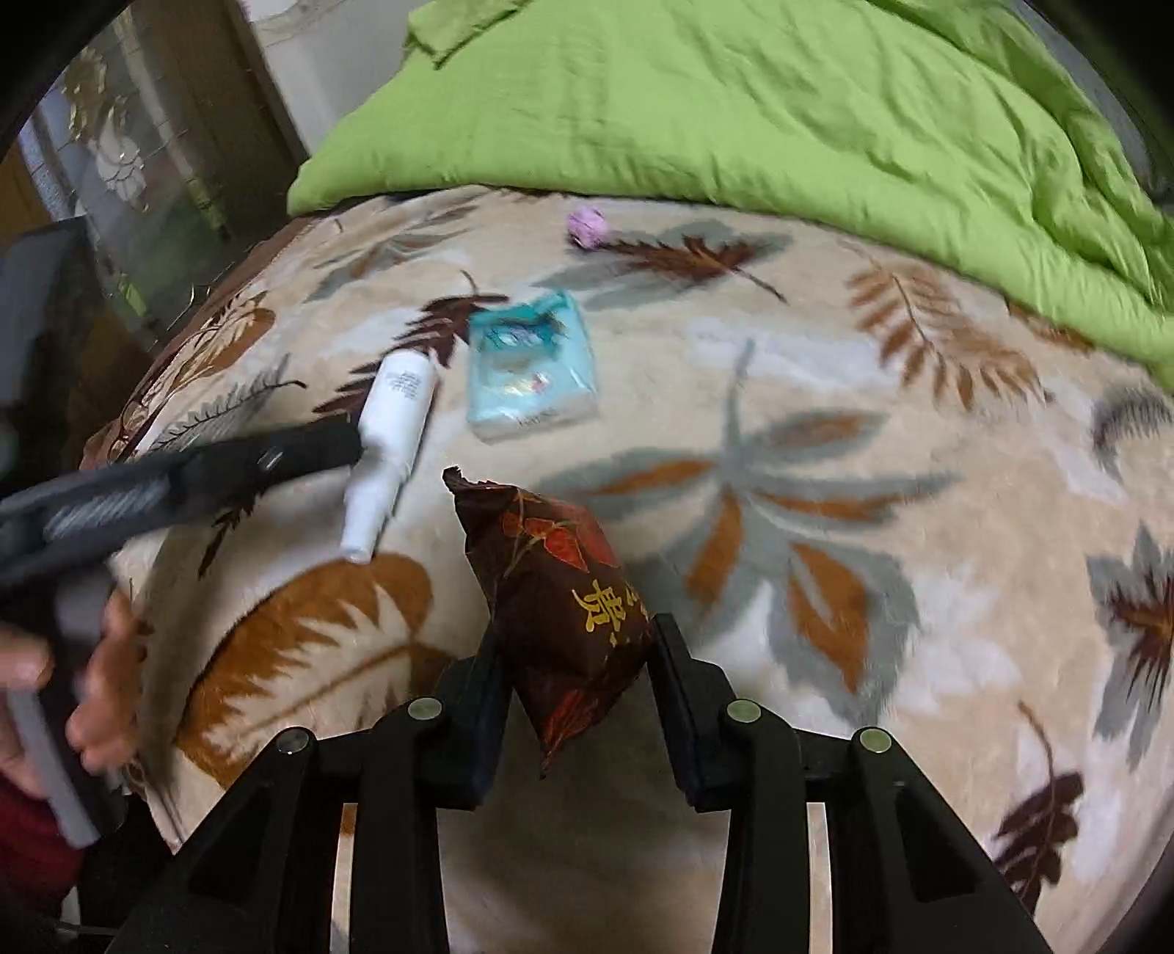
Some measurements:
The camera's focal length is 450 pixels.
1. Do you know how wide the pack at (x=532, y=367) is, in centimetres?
5.5 cm.
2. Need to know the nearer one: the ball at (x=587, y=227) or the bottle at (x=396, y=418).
The bottle.
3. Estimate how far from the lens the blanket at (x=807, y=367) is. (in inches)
7.2 in.
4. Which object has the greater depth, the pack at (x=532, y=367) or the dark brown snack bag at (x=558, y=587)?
The pack.
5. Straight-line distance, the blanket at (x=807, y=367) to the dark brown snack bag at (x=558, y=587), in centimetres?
16.2 cm.
